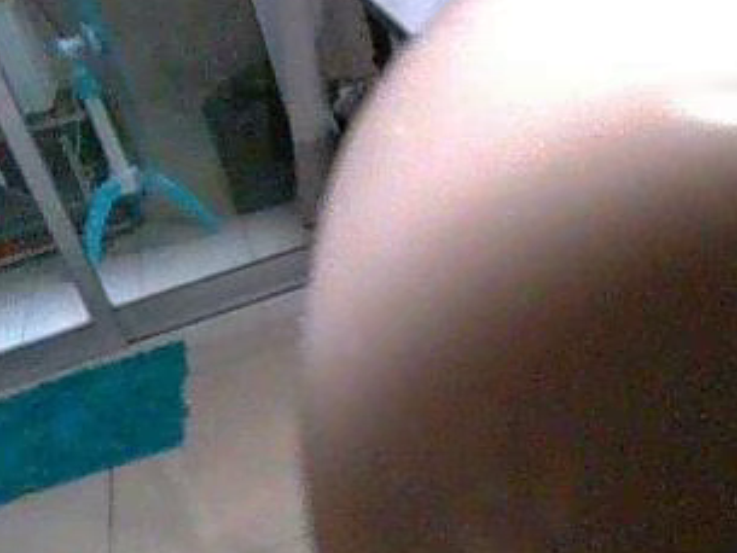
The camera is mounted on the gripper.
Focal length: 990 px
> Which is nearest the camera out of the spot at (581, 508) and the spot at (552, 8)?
The spot at (581, 508).
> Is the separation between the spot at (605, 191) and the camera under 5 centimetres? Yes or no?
No.
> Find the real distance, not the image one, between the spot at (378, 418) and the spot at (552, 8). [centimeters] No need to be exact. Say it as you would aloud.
Four centimetres.
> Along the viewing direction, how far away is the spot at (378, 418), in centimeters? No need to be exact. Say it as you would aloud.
Seven centimetres.
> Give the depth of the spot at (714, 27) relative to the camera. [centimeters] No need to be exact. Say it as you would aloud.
Nine centimetres.
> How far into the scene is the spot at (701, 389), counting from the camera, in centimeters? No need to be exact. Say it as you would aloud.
Seven centimetres.
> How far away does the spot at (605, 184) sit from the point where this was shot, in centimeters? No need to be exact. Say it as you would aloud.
Eight centimetres.
